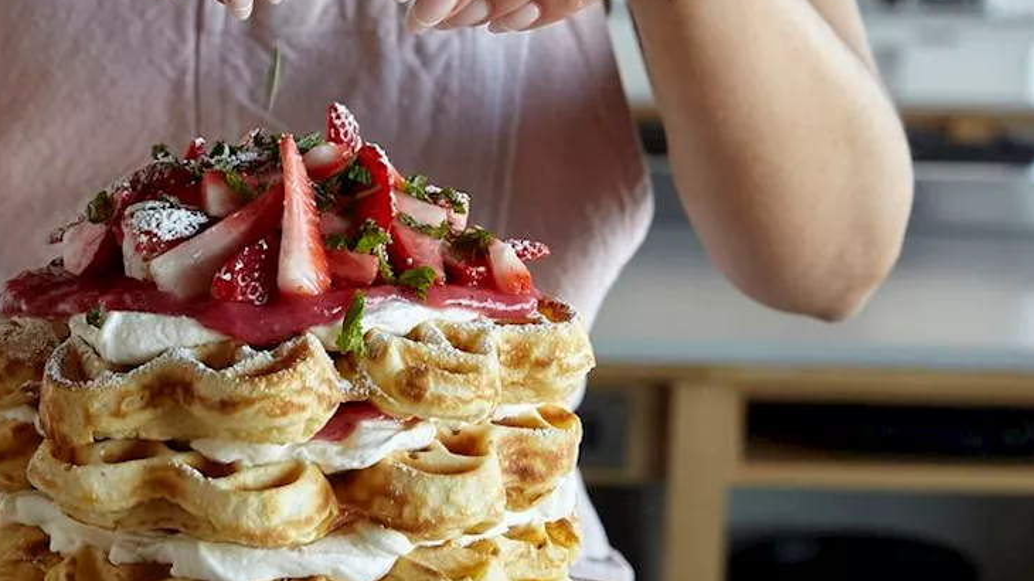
[request] From the camera, how far is the stacked waffle at <274, 500>?
[reply] 1.040 metres.
[request] What distance is the sliced strawberry at <299, 230> from the camera at?
[reply] 1.062 metres.
[request] What depth would a depth sensor at the camera report for the spot at pixel <40, 549>?
[reply] 1.121 metres.
[request] What's the depth of the spot at pixel <490, 417> in this frame?
[reply] 1.085 metres.
[request] Would you say the spot at pixel <230, 373> sits under 2 metres away from the camera?
[reply] Yes.
[request] Give me the range from the camera to the spot at pixel <444, 447>.
[reply] 1.080 metres.
